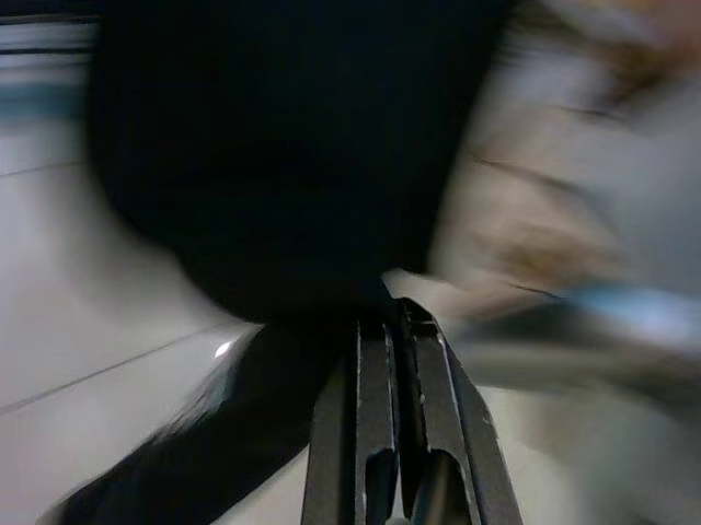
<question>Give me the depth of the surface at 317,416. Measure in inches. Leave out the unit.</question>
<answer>2.6</answer>
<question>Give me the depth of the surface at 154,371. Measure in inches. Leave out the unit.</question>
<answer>31.5</answer>
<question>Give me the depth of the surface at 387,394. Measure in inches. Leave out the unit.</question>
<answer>2.6</answer>
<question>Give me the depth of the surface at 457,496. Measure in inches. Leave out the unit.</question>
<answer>2.2</answer>
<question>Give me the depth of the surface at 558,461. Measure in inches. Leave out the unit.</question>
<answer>32.3</answer>
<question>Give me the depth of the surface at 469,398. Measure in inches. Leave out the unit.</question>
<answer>2.7</answer>
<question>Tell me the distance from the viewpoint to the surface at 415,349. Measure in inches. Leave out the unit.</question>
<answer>2.9</answer>
